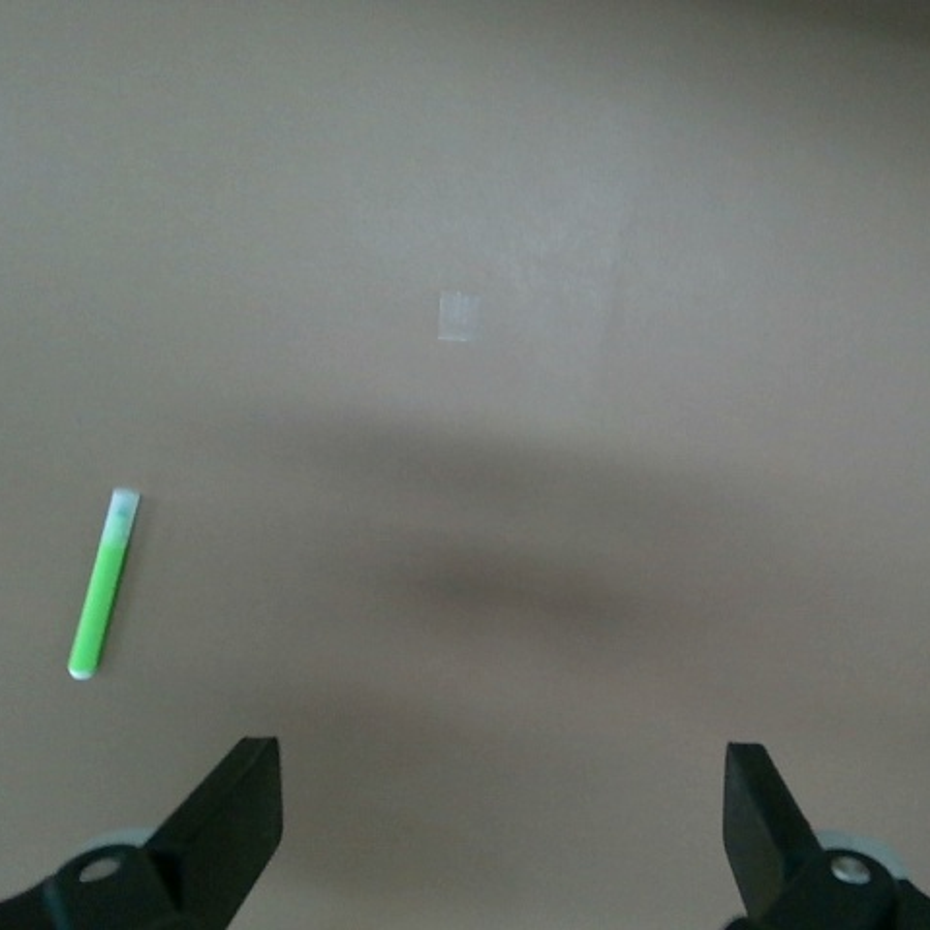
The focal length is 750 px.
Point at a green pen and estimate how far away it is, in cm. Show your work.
Position in the image: (101, 584)
Endpoints: (79, 678), (128, 488)
Size in pixels = sqrt((128 - 79)**2 + (678 - 488)**2) = 196 px
Physical size ~ 13.6 cm
Depth = focal length * physical size / size in pixels = 750 * 13.6 / 196 = 52.0 cm
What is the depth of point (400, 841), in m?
0.53
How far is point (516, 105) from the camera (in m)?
0.45
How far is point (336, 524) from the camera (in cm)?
49.4
